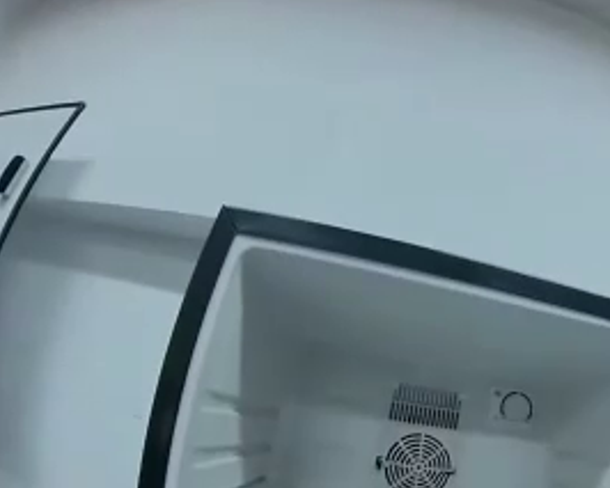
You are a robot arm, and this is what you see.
distance from camera to the spot at (x=207, y=253):
0.284 m
measured depth of the spot at (x=599, y=53):
1.138 m
the spot at (x=251, y=230) distance from lens:
0.284 m
estimated depth of the spot at (x=576, y=163):
0.848 m
camera depth of the spot at (x=579, y=85):
1.034 m
